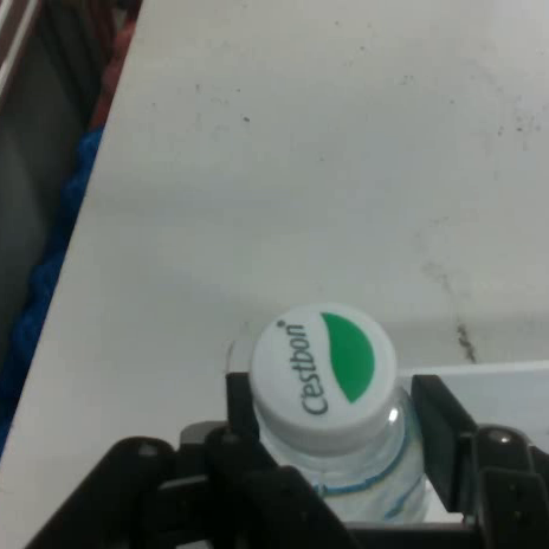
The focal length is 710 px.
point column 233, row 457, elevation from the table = 21 centimeters
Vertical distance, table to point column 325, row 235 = 0 centimeters
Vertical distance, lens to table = 33 centimeters
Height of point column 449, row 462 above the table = 18 centimeters
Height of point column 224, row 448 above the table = 20 centimeters
